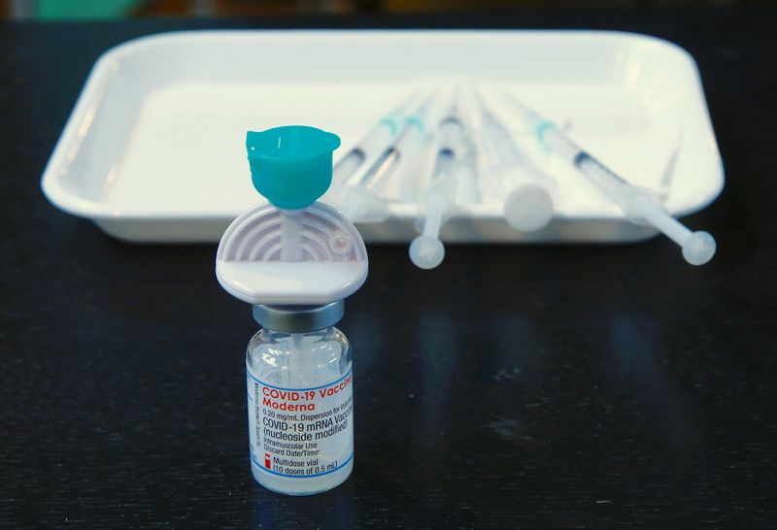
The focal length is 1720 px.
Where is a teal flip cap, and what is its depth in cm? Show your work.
Location: (291, 164)
Endpoints: (249, 164), (331, 164)
Span in pixels = 331 − 249 = 82 px
True span ≈ 2.0 cm
Depth = focal length × true span ÷ span in pixels = 1720 × 2.0 ÷ 82 = 42.0 cm
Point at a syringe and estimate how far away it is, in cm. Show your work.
Location: (621, 190)
Endpoints: (508, 99), (710, 258)
Span in pixels = √((710 − 508)² + (258 − 99)²) = 257 px
True span ≈ 8.0 cm
Depth = focal length × true span ÷ span in pixels = 1720 × 8.0 ÷ 257 = 53.5 cm
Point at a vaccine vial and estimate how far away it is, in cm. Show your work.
Location: (300, 400)
Endpoints: (296, 307), (302, 493)
Span in pixels = √((302 − 296)² + (493 − 307)²) = 186 px
True span ≈ 4.8 cm
Depth = focal length × true span ÷ span in pixels = 1720 × 4.8 ÷ 186 = 44.4 cm
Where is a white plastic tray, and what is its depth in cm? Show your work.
Location: (343, 88)
Endpoints: (61, 137), (707, 113)
Span in pixels = √((707 − 61)² + (137 − 113)²) = 646 px
True span ≈ 24.4 cm
Depth = focal length × true span ÷ span in pixels = 1720 × 24.4 ÷ 646 = 65.0 cm
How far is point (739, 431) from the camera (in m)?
0.473
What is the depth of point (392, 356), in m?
0.505
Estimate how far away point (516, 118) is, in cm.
63.5
